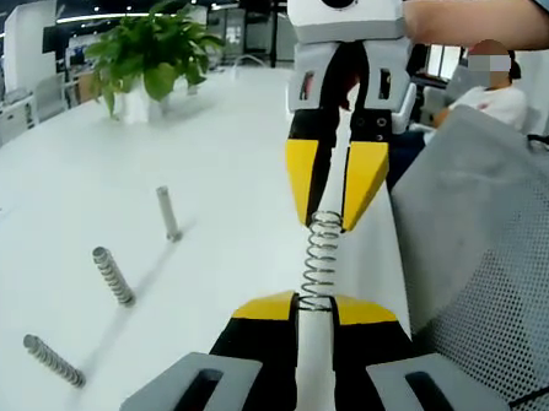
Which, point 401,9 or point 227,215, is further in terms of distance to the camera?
point 227,215

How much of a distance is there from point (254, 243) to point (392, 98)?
18.2cm

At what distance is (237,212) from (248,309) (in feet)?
0.676

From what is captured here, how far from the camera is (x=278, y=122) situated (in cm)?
57.6

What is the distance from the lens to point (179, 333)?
0.562ft

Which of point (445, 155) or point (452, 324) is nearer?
point (452, 324)

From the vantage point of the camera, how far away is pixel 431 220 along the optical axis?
24.0cm

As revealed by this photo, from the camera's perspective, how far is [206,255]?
0.239m

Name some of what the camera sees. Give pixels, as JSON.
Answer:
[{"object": "grey mesh chair", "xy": [518, 266]}]

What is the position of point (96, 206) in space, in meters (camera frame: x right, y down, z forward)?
(-0.243, 0.007, 0.293)

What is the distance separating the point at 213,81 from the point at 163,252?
1077mm

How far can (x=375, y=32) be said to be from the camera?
0.130 metres

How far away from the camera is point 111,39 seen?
1.479ft

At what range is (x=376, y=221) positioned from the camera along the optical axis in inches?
11.18

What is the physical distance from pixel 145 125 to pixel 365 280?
0.585 m

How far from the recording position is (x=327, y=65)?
15.3 centimetres

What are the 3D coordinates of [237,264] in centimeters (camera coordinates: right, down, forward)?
(-3.4, 5.4, 23.3)

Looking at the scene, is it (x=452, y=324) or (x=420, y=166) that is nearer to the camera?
(x=452, y=324)
